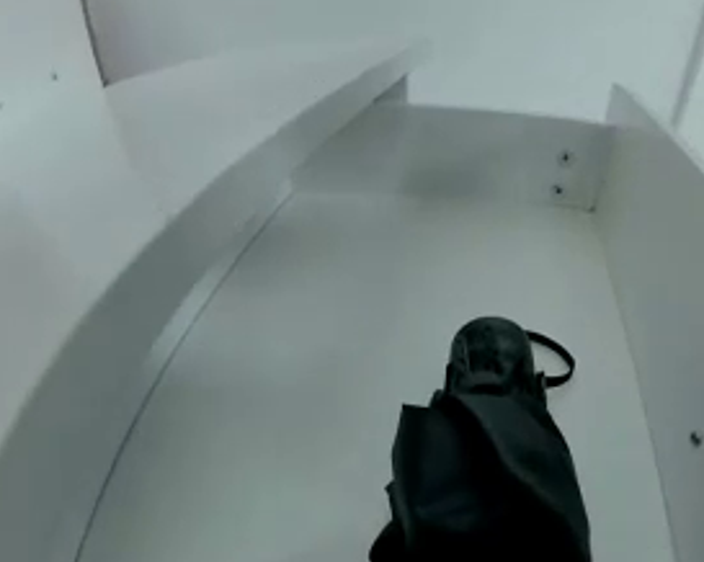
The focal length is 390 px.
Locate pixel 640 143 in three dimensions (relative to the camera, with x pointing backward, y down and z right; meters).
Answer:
(-0.211, -0.104, 0.176)

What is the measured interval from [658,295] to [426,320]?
0.444ft

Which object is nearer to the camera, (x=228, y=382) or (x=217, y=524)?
(x=217, y=524)

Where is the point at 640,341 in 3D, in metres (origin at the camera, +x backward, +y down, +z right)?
(-0.173, 0.027, 0.156)

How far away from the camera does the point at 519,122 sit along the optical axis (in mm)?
302

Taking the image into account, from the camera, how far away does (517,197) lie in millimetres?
336

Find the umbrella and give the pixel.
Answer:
[501,503]

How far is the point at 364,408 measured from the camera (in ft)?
0.640

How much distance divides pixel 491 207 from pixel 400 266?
0.368 ft

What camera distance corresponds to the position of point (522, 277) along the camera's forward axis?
0.254 meters

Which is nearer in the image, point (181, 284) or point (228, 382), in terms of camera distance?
point (181, 284)

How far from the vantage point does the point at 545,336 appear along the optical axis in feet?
0.665

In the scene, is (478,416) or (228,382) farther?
(228,382)

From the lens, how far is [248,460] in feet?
0.609

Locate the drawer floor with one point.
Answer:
[305,411]

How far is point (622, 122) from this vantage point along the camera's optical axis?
10.08 inches

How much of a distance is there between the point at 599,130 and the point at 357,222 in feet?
0.699

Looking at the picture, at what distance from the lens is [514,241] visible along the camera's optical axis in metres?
0.289

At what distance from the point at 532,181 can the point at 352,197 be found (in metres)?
0.161
